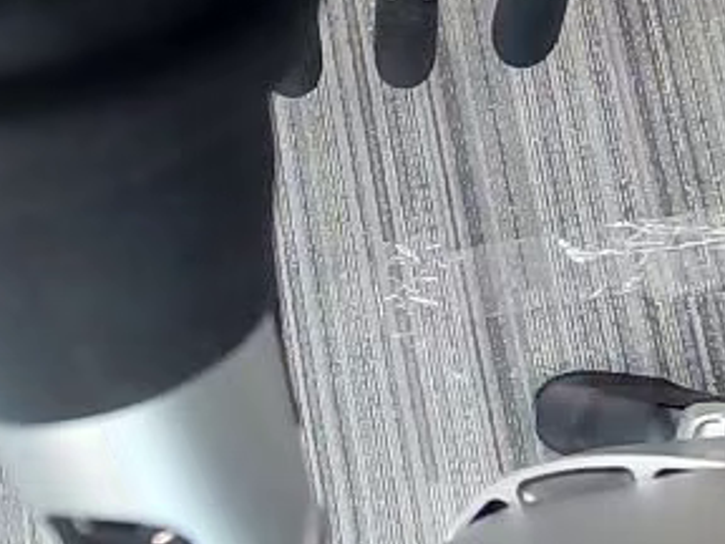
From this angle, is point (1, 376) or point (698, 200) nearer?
point (1, 376)

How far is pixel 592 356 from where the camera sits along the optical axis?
0.566 m

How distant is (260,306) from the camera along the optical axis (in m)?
0.063

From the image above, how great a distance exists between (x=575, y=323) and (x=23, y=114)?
1.825 ft

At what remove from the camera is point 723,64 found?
21.58 inches

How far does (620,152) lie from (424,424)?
25.0 centimetres

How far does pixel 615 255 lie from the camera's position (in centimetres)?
56.0

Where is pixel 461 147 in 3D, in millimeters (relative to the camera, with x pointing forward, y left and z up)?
(590, -75, 96)

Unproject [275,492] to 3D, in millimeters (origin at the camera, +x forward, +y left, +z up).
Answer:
(67, 8, -19)

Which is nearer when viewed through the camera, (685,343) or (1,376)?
(1,376)

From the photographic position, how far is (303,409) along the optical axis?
620 mm

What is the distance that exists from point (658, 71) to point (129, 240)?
57.5 centimetres

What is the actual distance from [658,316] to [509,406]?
124 millimetres

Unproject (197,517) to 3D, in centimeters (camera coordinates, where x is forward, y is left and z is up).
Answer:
(6.1, 1.3, -2.0)

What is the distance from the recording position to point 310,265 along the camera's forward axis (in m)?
0.618

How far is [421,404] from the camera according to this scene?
0.599 meters

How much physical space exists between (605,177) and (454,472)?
24.7cm

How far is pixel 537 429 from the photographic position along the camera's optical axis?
1.881 feet

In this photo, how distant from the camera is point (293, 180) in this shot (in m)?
0.624

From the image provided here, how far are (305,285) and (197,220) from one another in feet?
1.888

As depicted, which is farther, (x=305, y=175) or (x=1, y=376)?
(x=305, y=175)
